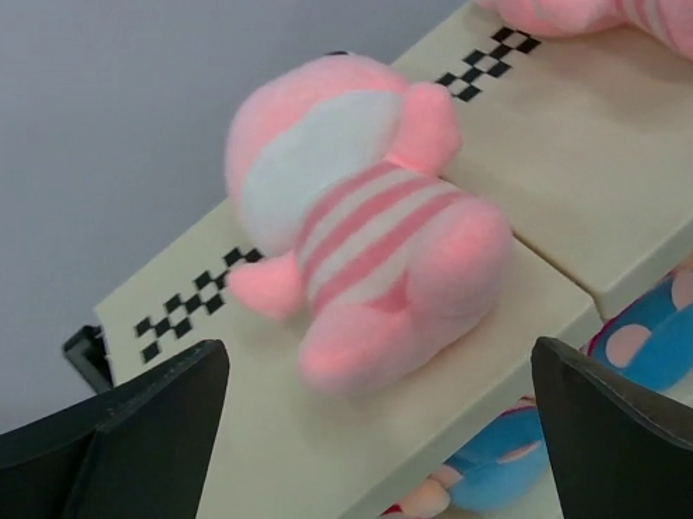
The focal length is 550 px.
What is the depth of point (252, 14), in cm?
48.6
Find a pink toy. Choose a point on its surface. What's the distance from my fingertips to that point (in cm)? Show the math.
Where the fingertips would meet: pixel (377, 353), depth ≈ 14.9 cm
Pink toy: pixel (342, 146), depth ≈ 24.6 cm
Forward = object depth − fingertip depth = 24.6 − 14.9 = 9.7 cm
Right of the fingertips ≈ -1.5 cm
Down from the fingertips ≈ -8.0 cm
Total distance = √(forward² + right² + down²) = √(9.7² + (-1.5)² + (-8.0)²) = 12.7 cm
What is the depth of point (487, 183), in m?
0.295
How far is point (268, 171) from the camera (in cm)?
25.3
